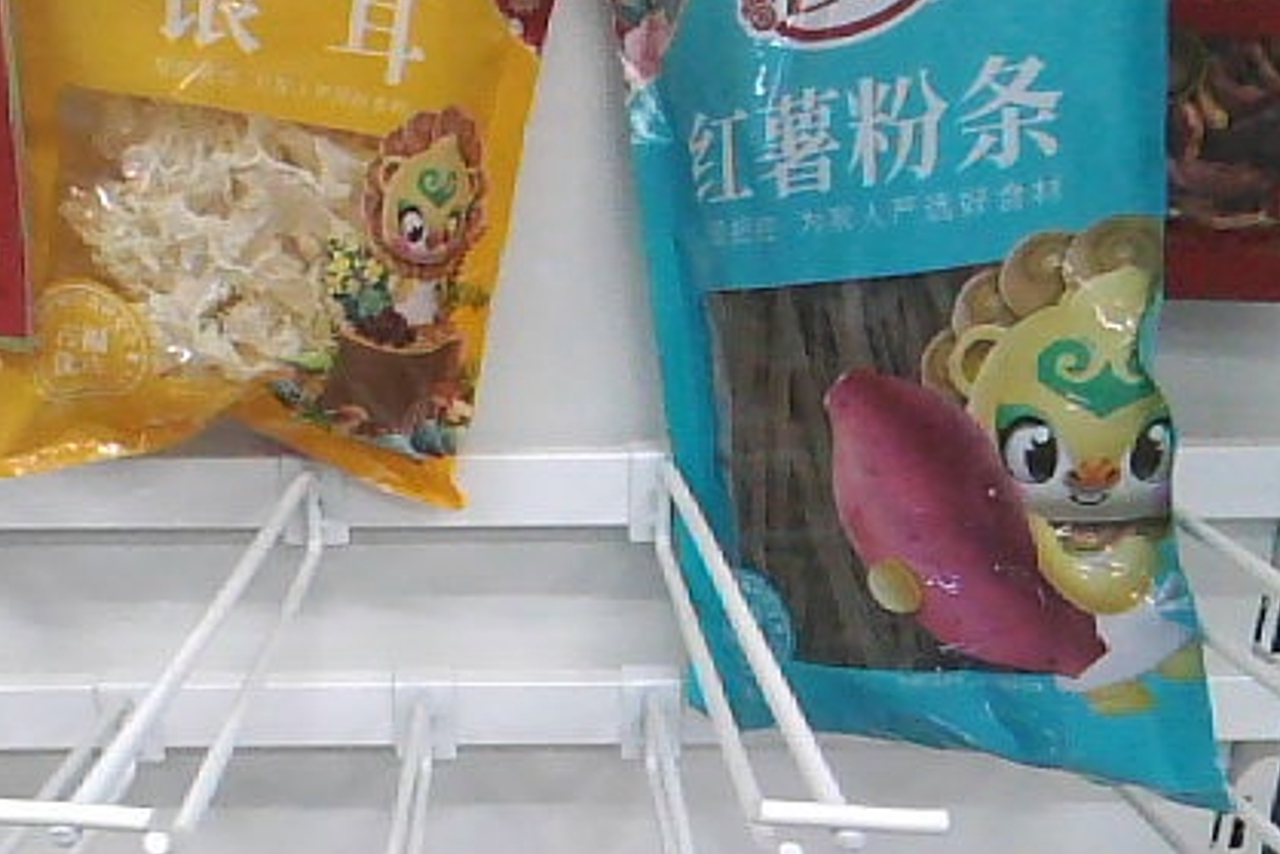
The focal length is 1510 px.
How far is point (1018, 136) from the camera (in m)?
0.451
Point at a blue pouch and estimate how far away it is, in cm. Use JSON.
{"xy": [898, 160], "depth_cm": 46.9}
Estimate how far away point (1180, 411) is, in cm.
60.8
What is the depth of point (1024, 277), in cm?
46.4
